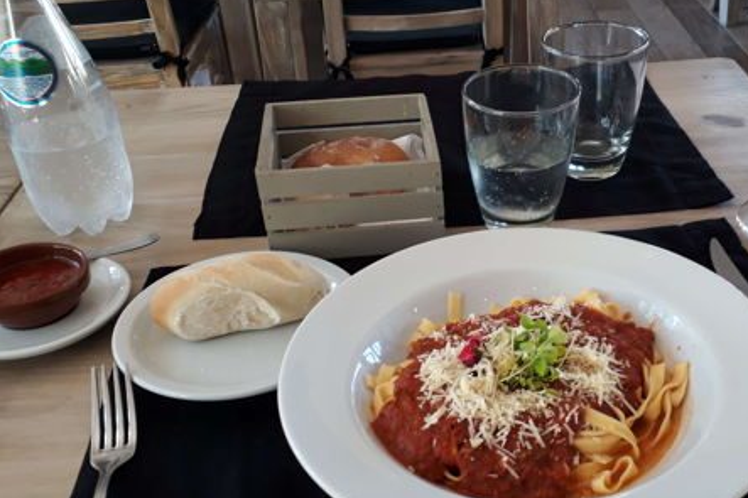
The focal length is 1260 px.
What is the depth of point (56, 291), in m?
0.800
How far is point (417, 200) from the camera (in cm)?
87.8
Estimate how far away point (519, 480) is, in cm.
67.9
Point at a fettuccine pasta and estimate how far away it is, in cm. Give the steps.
Location: (529, 399)
Edge pixels: (370, 405), (684, 395)
Apparent size = sqrt((684 - 370)^2 + (405 - 395)^2) = 314 px
Real size: about 17.9 cm
Distance from the camera = focal length * real size / apparent size = 1260 * 17.9 / 314 = 71.8 cm
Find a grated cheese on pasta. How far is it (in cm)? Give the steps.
Location: (515, 405)
Edge pixels: (424, 399), (618, 362)
Apparent size = sqrt((618 - 424)^2 + (399 - 362)^2) = 197 px
Real size: about 11.2 cm
Distance from the camera = focal length * real size / apparent size = 1260 * 11.2 / 197 = 71.6 cm
